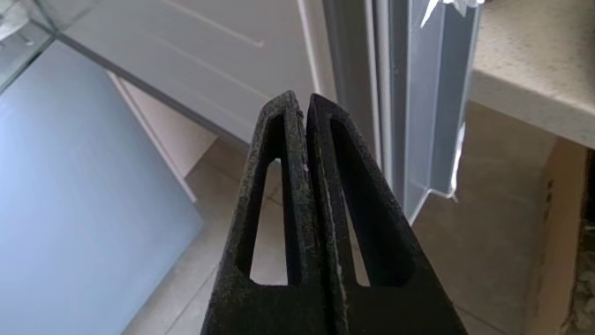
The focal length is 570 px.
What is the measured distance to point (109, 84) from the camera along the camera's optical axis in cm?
87.4

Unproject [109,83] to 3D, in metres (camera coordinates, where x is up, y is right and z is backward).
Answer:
(0.132, -0.296, -0.872)

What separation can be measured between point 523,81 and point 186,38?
10.37 inches

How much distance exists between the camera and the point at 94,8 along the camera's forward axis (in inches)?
17.26

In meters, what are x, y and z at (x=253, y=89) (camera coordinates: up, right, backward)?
(0.049, -0.028, -0.355)

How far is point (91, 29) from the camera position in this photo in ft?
1.606

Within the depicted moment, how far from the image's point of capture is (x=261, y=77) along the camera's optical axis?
0.331m

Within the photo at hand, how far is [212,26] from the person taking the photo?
0.323 meters

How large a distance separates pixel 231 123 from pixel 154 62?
81mm

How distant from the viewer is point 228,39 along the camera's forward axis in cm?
32.2

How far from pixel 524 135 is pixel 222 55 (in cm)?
116.7

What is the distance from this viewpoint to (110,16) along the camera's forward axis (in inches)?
16.83

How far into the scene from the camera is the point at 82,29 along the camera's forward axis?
0.507m

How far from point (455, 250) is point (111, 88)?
0.785 metres

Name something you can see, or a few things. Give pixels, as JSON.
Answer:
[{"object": "light table", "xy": [536, 49]}]
